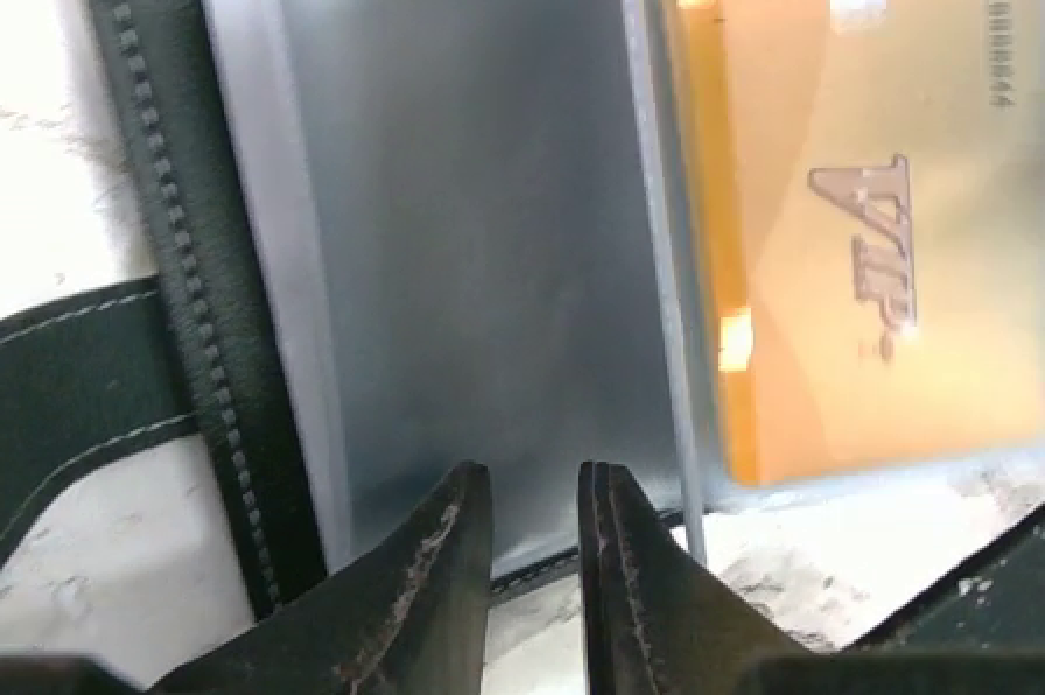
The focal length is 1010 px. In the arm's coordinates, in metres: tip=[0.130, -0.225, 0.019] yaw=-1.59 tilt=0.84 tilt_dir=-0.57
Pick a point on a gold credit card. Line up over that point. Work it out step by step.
Gold credit card: pixel (857, 24)
Spot straight below the gripper: (510, 468)
Gap right in the image ~ 0.047 m
Gap up in the image ~ 0.067 m
Image right, in the arm's axes = (cos(yaw), sin(yaw)) = (cos(-1.59), sin(-1.59)) = (-0.019, -1.000)
Image up, in the arm's axes = (-sin(yaw), cos(yaw)) = (1.000, -0.019)
Move = gap right * image right + gap up * image up = 0.047 * (-0.019, -1.000) + 0.067 * (1.000, -0.019) = (0.066, -0.048) m
Target = tip + move = (0.130, -0.225) + (0.066, -0.048) = (0.196, -0.273) m
Length of the move = sqrt(0.066**2 + (-0.048)**2) = 0.082 m
Lined up before moving (within 0.02 m)? 0.082 >= 0.02, so no
